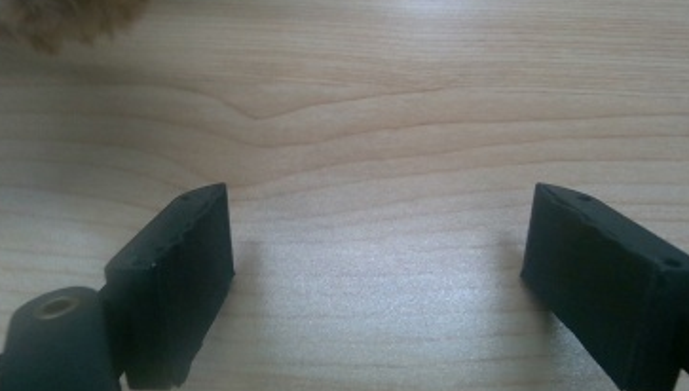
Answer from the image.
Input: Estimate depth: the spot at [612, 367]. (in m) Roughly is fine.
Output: 0.07 m
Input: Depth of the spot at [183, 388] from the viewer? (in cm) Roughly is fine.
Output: 10 cm
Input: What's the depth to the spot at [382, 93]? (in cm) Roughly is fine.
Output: 14 cm
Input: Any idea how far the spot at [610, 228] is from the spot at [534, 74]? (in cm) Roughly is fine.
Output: 9 cm
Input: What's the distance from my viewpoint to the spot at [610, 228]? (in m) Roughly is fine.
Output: 0.07 m
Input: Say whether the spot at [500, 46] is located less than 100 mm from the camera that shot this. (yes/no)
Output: no
